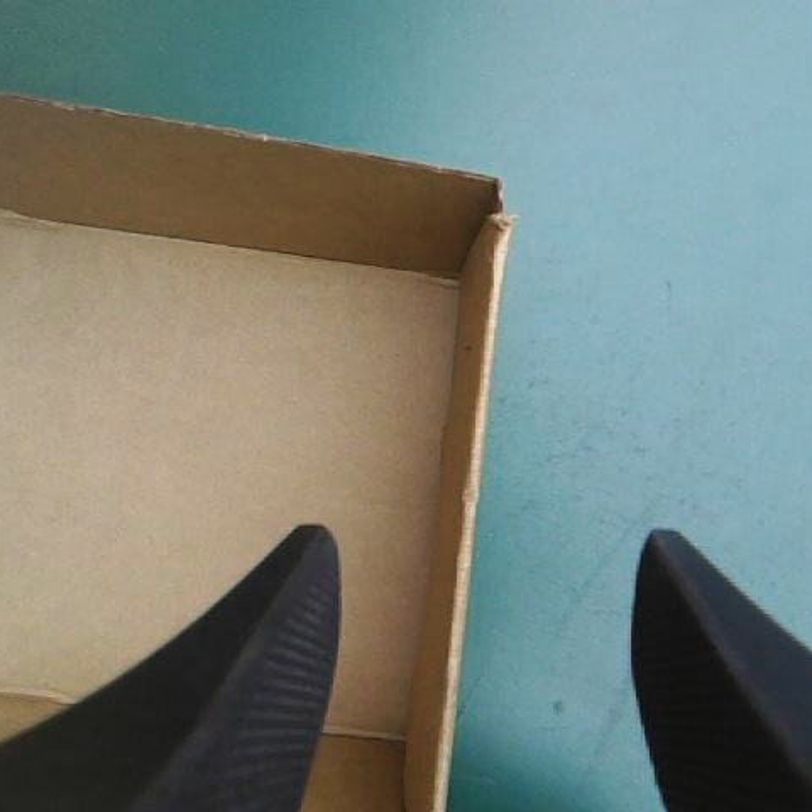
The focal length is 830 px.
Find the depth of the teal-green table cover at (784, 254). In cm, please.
It's 34.2 cm away.
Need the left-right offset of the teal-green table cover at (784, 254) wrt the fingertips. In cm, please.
Just about 12.2 cm right.
